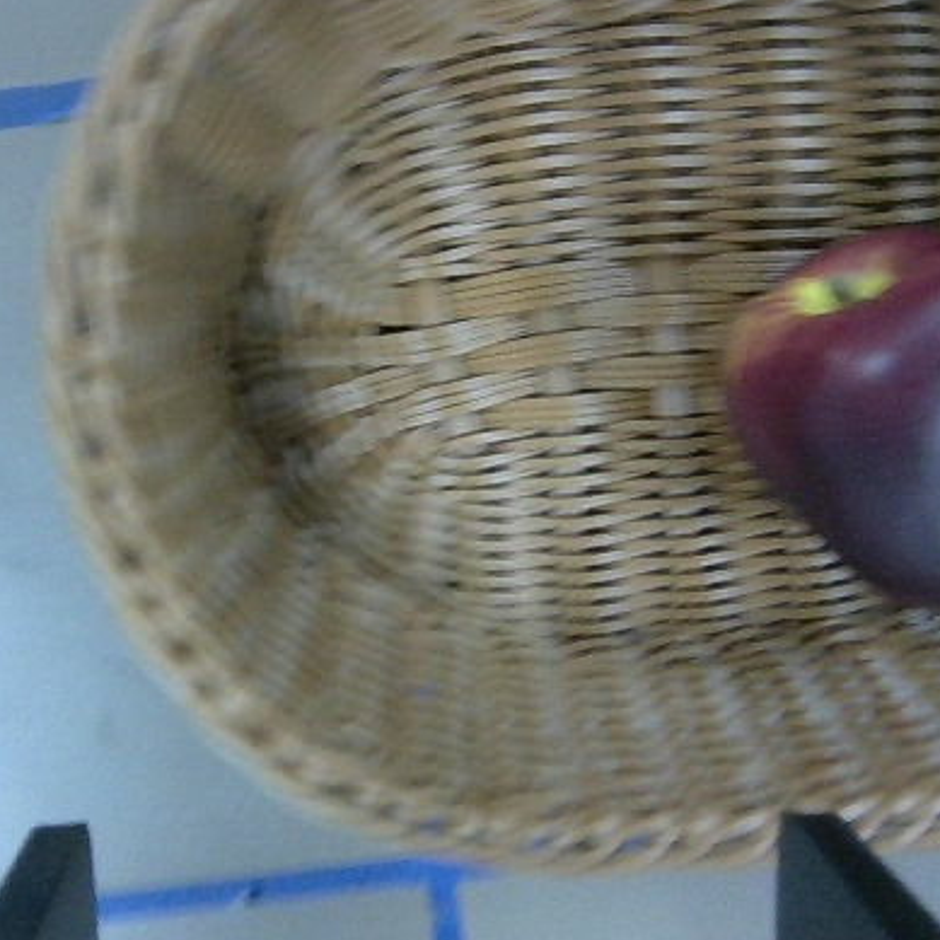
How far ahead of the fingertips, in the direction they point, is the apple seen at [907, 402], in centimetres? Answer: About 8.3 centimetres
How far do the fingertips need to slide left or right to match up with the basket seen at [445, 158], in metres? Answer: 0.012 metres to the right
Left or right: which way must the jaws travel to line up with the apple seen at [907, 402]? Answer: Right
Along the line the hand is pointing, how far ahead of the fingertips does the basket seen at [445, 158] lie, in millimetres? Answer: About 141 millimetres
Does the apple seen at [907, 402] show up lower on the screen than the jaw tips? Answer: No
